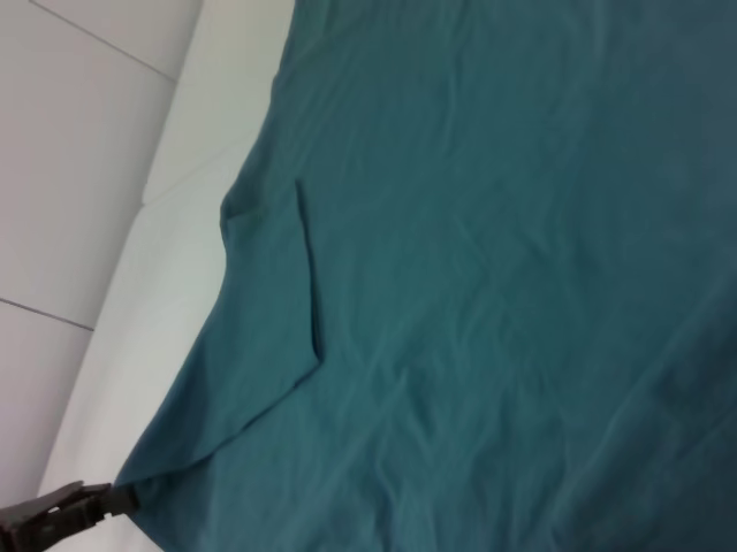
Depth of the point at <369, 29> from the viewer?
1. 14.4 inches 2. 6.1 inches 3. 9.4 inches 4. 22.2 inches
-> 4
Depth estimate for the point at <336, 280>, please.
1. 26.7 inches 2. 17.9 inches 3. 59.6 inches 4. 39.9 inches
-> 2
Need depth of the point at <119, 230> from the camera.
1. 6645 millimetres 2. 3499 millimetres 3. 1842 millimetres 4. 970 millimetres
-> 4
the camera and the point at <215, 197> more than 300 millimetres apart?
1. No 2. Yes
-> 2
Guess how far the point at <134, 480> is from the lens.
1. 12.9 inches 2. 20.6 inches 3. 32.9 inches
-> 2
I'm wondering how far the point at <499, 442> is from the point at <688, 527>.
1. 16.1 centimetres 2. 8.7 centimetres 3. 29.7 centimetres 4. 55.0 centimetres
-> 2
